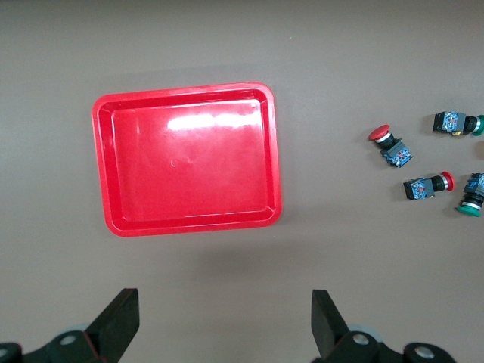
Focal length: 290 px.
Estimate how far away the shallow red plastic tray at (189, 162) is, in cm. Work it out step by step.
Real span ~ 32.9 cm
Edge pixels: (98, 167), (277, 152)
Span in pixels = sqrt((277 - 98)**2 + (167 - 152)**2) = 180 px
Distance = focal length * real span / span in pixels = 290 * 32.9 / 180 = 53.0 cm
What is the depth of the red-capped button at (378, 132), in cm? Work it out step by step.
Real span ~ 3.9 cm
Edge pixels: (370, 139), (388, 125)
Span in pixels = sqrt((388 - 370)**2 + (139 - 125)**2) = 23 px
Distance = focal length * real span / span in pixels = 290 * 3.9 / 23 = 49.2 cm
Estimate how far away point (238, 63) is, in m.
0.54
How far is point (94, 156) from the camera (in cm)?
56.4
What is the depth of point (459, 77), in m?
0.54
